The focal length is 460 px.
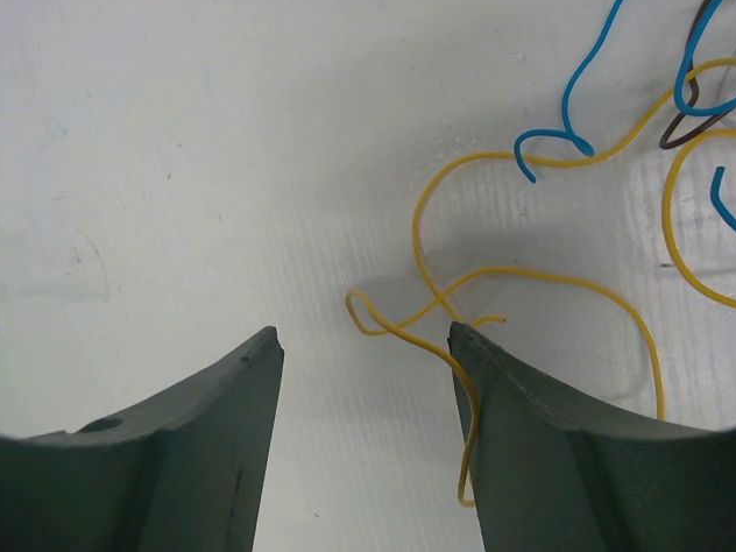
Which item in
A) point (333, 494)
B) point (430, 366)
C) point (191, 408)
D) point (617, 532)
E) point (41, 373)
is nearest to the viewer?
point (617, 532)

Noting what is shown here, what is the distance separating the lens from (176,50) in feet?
0.69

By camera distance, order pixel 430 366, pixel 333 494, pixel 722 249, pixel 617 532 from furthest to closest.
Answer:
pixel 333 494 → pixel 430 366 → pixel 722 249 → pixel 617 532

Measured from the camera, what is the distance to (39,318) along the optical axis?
281 mm

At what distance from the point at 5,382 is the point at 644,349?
14.84 inches

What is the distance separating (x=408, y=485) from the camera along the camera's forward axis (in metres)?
0.20

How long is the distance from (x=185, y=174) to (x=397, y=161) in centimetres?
10.7

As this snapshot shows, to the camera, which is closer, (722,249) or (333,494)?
(722,249)

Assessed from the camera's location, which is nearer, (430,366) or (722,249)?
(722,249)

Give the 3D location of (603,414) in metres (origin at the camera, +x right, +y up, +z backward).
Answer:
(0.040, -0.023, -0.076)

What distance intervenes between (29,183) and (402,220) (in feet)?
0.76

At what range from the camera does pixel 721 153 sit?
0.14 metres

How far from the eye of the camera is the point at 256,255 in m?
0.21

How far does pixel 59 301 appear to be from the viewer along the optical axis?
270 mm

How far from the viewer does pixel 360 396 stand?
0.649 ft

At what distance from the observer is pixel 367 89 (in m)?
0.18

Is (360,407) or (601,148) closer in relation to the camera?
(601,148)

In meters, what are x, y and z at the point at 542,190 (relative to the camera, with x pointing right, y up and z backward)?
(0.060, 0.030, -0.157)

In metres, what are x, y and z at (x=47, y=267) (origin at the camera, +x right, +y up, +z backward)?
(-0.192, 0.005, -0.270)

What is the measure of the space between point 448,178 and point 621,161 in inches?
2.24

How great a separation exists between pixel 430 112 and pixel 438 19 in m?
0.03

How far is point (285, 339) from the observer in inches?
8.21
